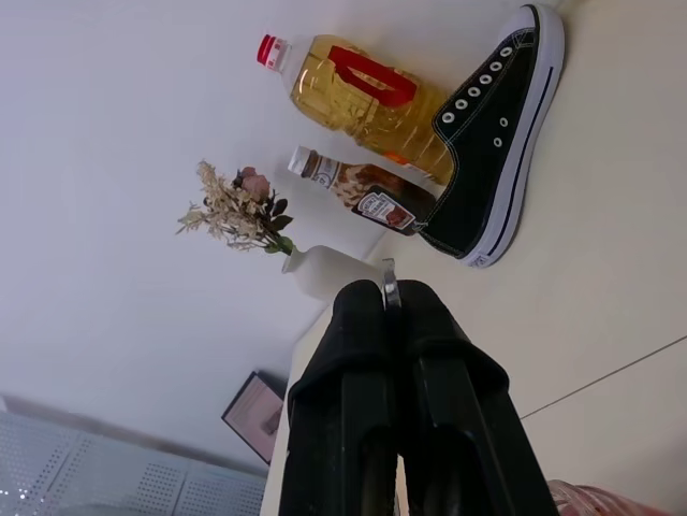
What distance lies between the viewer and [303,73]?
45.9 centimetres

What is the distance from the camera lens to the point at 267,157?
24.67 inches

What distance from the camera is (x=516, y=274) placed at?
33.9cm

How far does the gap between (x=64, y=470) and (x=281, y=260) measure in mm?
1154

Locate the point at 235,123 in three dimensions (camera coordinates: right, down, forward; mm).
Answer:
(-146, -190, 598)

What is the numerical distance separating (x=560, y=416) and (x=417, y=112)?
1.080 feet

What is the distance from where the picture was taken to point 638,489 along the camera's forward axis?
0.196 metres

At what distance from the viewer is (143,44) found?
0.546m

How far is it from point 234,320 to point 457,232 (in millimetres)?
666

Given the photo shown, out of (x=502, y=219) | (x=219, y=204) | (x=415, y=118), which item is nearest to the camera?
(x=502, y=219)

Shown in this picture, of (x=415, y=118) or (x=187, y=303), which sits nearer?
(x=415, y=118)

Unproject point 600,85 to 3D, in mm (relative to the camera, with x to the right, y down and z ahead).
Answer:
(207, -136, 334)

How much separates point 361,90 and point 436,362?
43.8 cm

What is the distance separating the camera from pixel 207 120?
1.978 feet

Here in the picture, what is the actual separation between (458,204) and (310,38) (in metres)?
0.299

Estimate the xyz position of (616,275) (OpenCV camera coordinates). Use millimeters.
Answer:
(166, 11, 252)

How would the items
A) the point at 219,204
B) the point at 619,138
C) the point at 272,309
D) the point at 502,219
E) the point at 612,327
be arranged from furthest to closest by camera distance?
the point at 272,309 → the point at 219,204 → the point at 502,219 → the point at 619,138 → the point at 612,327

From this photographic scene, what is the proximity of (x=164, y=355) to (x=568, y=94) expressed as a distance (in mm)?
1012

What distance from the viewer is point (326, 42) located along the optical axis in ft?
1.472

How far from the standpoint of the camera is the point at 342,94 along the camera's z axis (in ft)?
1.511

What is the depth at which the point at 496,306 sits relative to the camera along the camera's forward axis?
0.348 metres

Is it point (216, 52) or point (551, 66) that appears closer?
point (551, 66)

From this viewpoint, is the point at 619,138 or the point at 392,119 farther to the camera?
the point at 392,119
